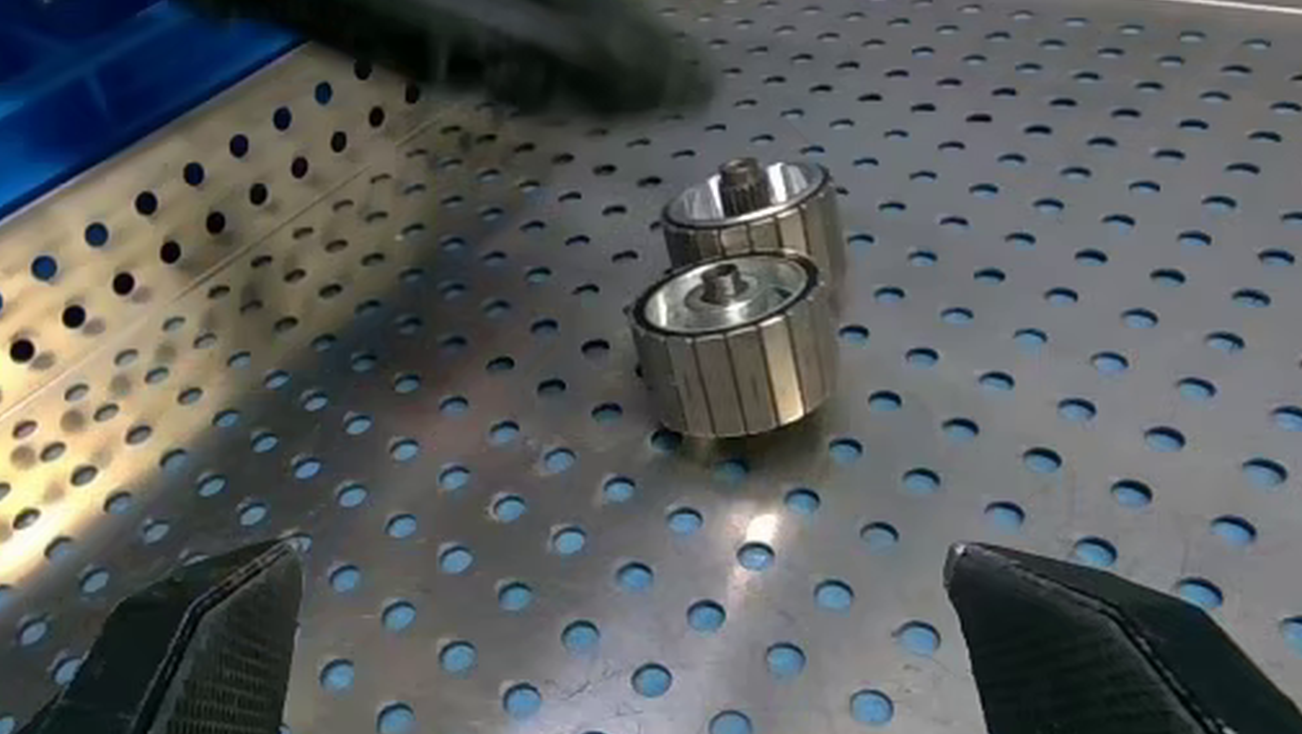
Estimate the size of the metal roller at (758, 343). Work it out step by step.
Physical size ~ 3.5 cm
Opposite edges: (639, 360), (836, 332)
Size in pixels = sqrt((836 - 639)**2 + (360 - 332)**2) = 199 px
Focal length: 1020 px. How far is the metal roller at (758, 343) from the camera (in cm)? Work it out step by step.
Distance = focal length * physical size / size in pixels = 1020 * 3.5 / 199 = 17.9 cm
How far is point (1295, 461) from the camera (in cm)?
16.5
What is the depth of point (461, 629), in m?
0.177
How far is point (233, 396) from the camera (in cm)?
23.4
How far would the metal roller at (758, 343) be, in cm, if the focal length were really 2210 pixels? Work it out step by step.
Distance = focal length * physical size / size in pixels = 2210 * 3.5 / 199 = 38.9 cm
